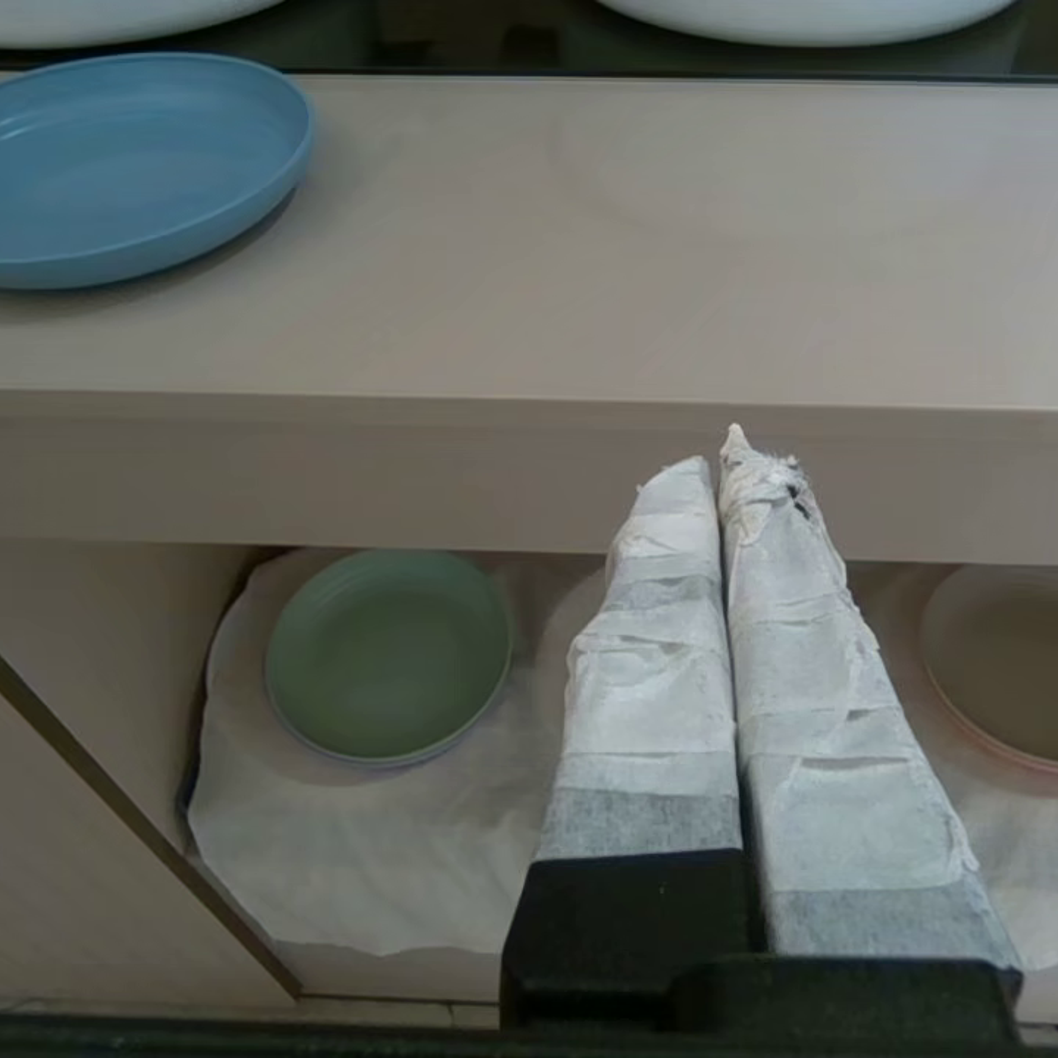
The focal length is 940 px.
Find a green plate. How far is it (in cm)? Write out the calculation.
Location: (387, 653)
Opposite edges: (263, 656), (512, 656)
Size in the image = 512 − 263 = 249 px
Actual size ≈ 19.5 cm
Distance from the camera = focal length × actual size / size in the image = 940 × 19.5 / 249 = 73.6 cm
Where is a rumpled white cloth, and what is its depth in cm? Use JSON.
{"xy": [387, 854], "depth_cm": 70.2}
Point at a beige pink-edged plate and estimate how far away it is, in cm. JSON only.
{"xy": [1048, 663], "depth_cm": 72.5}
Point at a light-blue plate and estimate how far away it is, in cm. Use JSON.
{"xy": [81, 163], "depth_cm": 44.1}
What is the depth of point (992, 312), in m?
0.365
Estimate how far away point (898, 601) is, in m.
0.768
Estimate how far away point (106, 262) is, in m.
0.362
